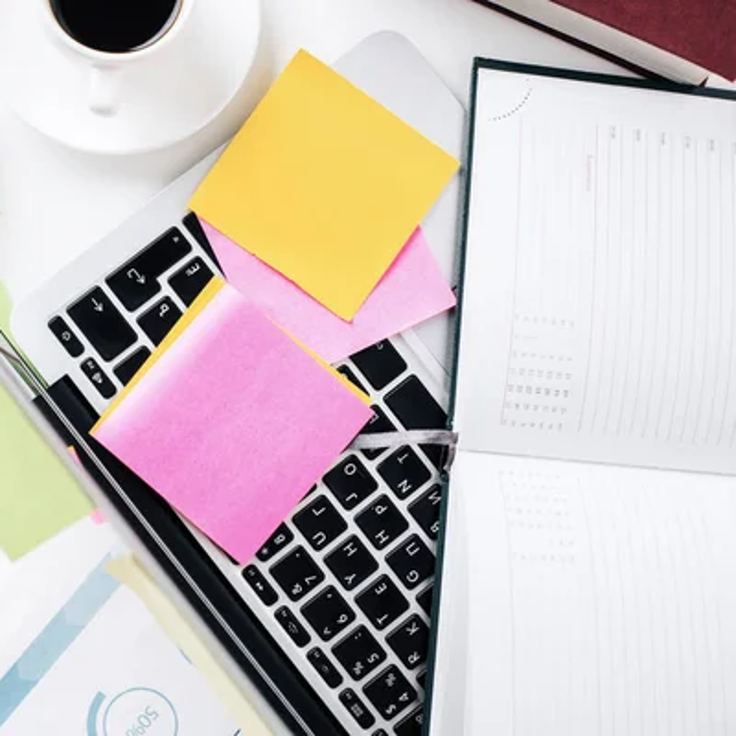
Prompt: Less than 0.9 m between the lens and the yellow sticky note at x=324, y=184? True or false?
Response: true

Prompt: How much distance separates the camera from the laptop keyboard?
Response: As far as I can tell, the laptop keyboard is 0.611 m from the camera.

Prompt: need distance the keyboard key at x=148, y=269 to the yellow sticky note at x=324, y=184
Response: Taking depth into account, the keyboard key at x=148, y=269 and the yellow sticky note at x=324, y=184 are 0.073 m apart.

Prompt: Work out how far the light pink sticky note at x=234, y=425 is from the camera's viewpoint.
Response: From the lens, the light pink sticky note at x=234, y=425 is about 0.614 m away.

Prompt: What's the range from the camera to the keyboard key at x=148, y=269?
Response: From the lens, the keyboard key at x=148, y=269 is about 0.617 m away.

